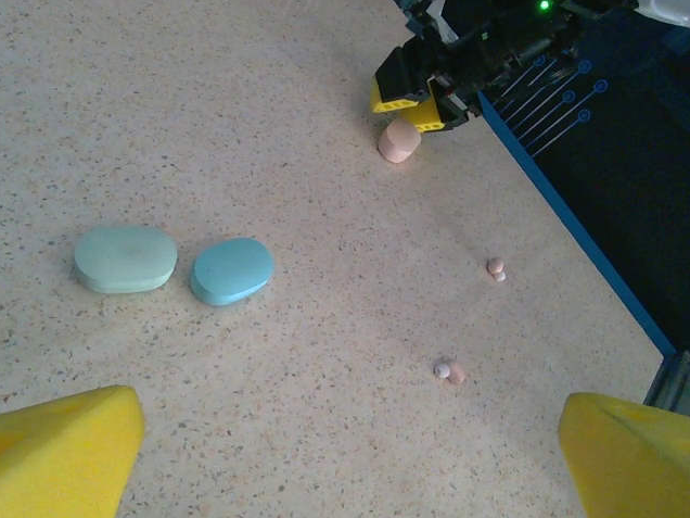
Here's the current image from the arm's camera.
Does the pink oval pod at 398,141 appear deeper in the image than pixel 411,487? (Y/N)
Y
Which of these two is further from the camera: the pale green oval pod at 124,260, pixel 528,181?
Pixel 528,181, it's more distant.
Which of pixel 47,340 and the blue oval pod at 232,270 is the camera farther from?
I'd go with the blue oval pod at 232,270.
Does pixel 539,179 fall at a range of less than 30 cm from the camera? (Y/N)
N
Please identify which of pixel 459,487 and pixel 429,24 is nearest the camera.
Pretty sure it's pixel 459,487.
